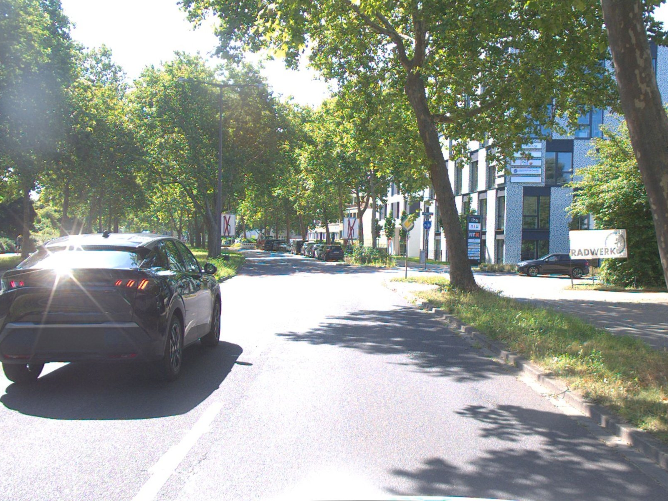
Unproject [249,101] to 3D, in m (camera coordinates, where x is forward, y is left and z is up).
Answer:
(51.72, 6.40, 10.84)

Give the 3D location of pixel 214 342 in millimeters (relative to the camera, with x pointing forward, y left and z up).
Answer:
(10084, 1764, -1306)

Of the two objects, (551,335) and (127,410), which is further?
(551,335)

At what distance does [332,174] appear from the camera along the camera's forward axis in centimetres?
6525

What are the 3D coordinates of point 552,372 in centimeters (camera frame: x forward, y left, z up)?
(799, -263, -139)

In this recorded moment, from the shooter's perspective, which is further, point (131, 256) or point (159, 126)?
point (159, 126)

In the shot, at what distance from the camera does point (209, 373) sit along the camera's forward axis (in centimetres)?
845

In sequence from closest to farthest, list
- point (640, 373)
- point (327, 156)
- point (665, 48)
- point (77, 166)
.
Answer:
1. point (665, 48)
2. point (640, 373)
3. point (77, 166)
4. point (327, 156)

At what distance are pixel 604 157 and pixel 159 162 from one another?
108 feet

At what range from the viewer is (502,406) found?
6.68m

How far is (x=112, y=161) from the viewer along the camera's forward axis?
164 ft

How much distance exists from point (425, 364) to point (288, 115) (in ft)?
155

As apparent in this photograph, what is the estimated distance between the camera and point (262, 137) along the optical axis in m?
54.1

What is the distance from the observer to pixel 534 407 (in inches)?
262

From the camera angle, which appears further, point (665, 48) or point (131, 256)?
point (131, 256)

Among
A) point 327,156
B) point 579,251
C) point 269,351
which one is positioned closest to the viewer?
point 269,351

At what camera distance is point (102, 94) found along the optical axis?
4816 cm

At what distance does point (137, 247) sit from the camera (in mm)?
7167

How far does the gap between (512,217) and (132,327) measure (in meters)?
52.5

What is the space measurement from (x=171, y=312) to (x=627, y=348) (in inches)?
258

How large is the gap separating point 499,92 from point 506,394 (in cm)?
1566

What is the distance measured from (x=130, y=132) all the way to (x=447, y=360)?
44652mm

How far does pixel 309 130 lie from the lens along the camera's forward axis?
54.8m
